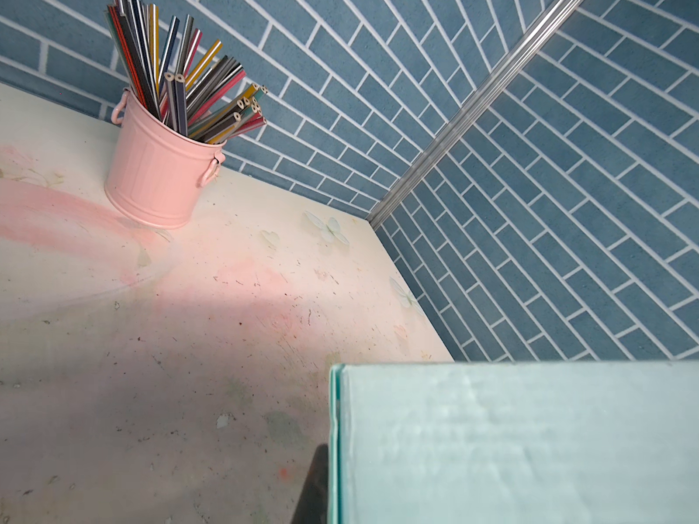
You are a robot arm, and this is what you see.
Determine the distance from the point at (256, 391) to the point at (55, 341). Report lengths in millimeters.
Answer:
Roughly 167 mm.
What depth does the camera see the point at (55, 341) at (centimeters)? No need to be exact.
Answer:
I'd estimate 21 cm.
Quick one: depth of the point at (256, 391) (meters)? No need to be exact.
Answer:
It's about 0.29 m away.
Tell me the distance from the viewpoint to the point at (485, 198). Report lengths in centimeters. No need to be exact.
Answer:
That's 73 cm.
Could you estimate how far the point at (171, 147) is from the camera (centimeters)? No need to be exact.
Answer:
It's about 29 cm away.
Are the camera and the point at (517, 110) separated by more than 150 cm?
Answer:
no
